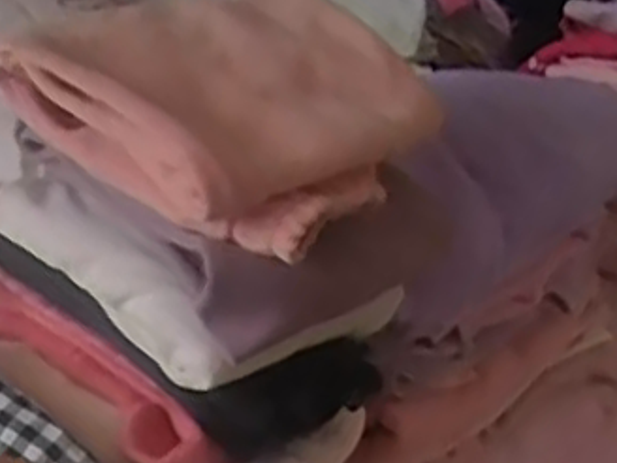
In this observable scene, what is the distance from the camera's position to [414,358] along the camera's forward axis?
80.6 cm

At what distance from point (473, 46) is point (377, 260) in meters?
0.699

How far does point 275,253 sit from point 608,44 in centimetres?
67.9

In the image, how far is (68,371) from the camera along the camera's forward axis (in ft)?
2.213

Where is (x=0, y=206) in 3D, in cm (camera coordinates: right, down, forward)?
(-18.5, -1.6, 67.0)

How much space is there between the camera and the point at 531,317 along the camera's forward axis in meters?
0.911

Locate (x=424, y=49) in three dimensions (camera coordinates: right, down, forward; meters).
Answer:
(0.111, -0.175, 1.121)

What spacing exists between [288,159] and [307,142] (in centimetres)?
2.0

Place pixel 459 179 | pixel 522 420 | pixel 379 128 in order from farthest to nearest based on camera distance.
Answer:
1. pixel 522 420
2. pixel 459 179
3. pixel 379 128

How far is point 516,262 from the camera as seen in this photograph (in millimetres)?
861

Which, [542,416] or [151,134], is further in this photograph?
[542,416]

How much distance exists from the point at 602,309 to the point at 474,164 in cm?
30.5

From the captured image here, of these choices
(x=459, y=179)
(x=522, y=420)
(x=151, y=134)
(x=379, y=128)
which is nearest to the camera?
(x=151, y=134)

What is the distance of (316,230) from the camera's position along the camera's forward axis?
57.0 centimetres

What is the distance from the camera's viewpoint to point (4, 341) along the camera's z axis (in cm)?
69.0

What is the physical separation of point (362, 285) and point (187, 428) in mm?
130

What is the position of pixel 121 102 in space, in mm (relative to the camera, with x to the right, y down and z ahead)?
(-91, -63, 548)

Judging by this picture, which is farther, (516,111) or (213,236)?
(516,111)

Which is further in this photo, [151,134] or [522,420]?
[522,420]

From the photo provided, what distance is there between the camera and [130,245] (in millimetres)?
639

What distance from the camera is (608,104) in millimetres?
994

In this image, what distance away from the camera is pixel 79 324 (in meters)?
0.688

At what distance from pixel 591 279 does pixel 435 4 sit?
419 millimetres
